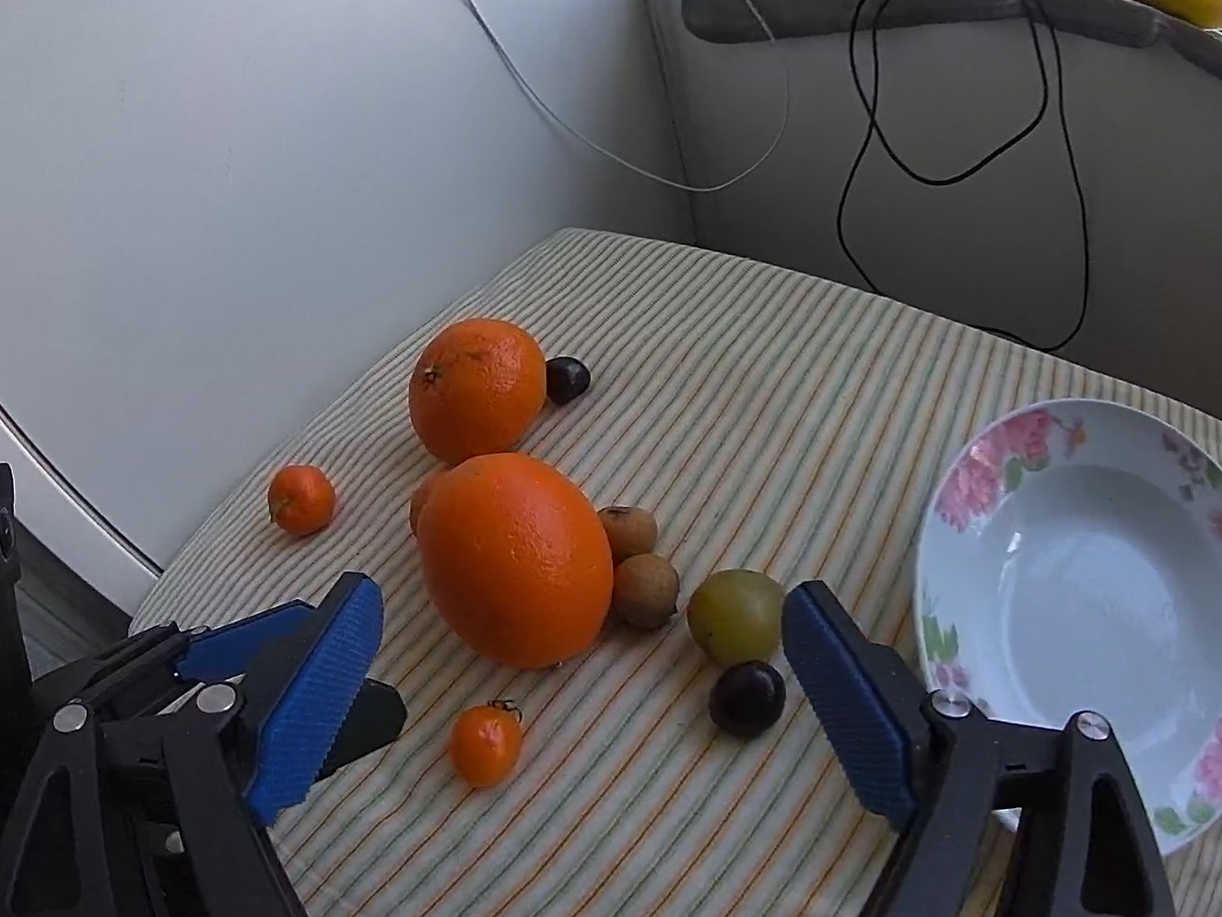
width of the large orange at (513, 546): 0.062m
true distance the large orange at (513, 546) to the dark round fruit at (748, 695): 0.084m
